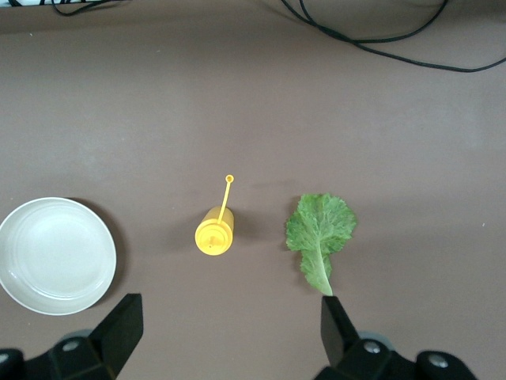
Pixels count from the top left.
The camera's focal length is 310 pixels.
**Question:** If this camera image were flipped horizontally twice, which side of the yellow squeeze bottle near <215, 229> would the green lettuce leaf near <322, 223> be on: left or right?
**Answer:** Right.

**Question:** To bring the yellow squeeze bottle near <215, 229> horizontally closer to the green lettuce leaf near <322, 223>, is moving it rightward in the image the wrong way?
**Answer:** No.

